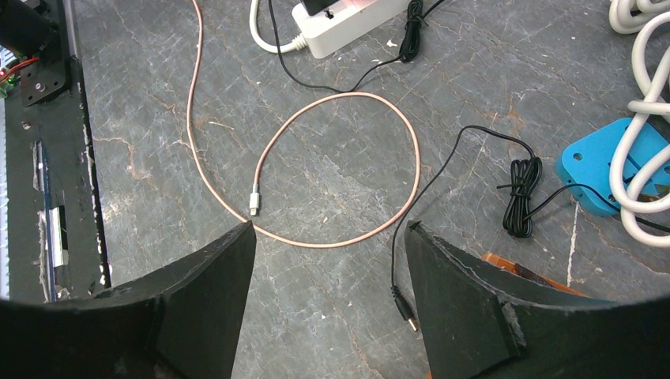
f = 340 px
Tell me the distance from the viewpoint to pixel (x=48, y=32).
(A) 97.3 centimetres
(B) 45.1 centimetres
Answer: B
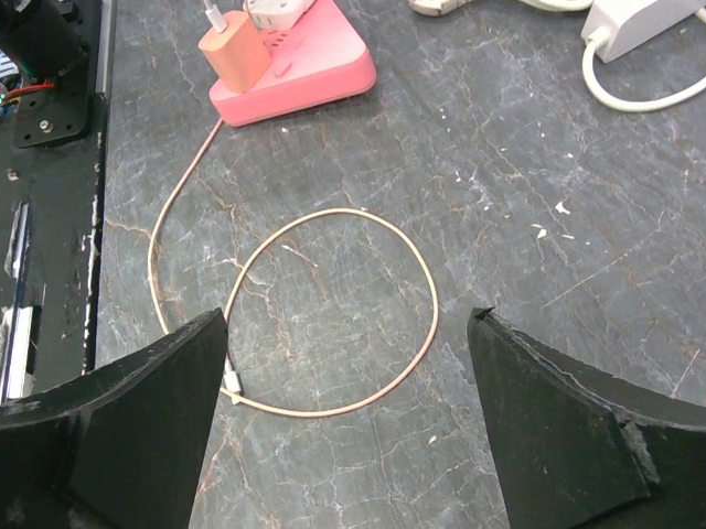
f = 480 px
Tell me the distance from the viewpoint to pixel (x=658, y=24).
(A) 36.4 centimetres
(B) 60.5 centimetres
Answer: A
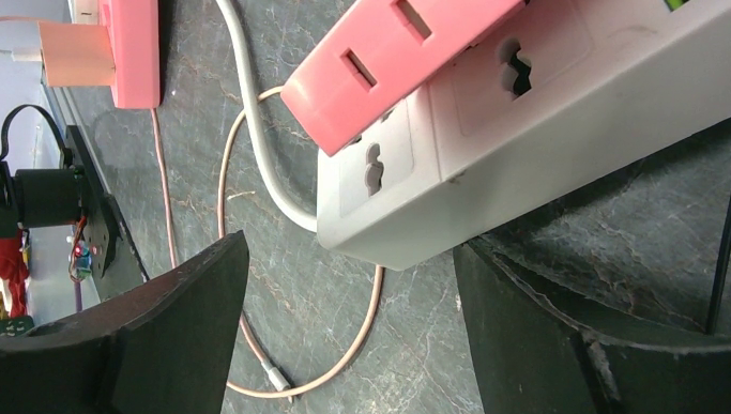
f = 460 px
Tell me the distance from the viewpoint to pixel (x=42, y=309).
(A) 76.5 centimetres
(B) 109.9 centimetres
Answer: A
